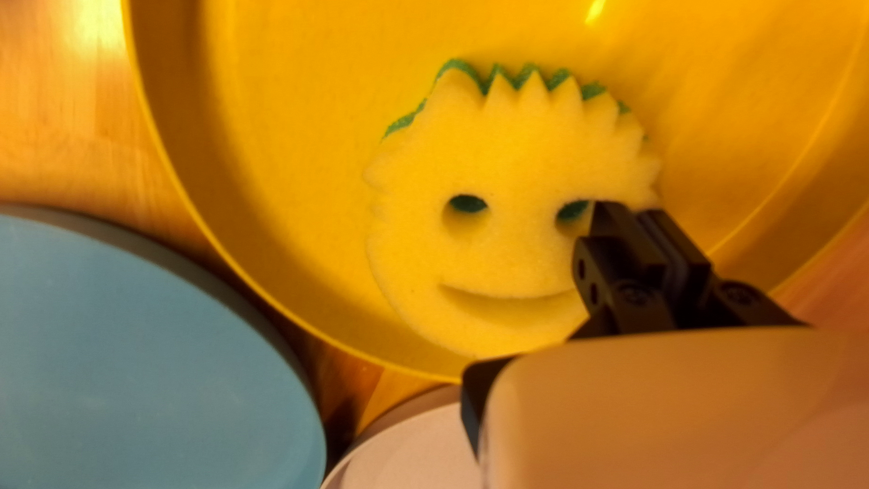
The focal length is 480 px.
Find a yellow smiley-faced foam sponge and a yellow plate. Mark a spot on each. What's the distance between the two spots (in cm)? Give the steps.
Yellow smiley-faced foam sponge: at (514, 148), depth ≈ 14.3 cm
Yellow plate: at (282, 80), depth ≈ 16.6 cm
Gap across the image ≈ 8.1 cm
Depth gap = 16.6 − 14.3 = 2.3 cm
Straight-line distance = √(gap across the image² + depth gap²) = √(8.1² + 2.3²) = 8.4 cm
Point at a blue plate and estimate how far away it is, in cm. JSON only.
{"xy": [155, 398], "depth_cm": 25.3}
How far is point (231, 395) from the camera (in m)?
0.251
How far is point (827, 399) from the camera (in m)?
0.067
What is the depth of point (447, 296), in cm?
16.6
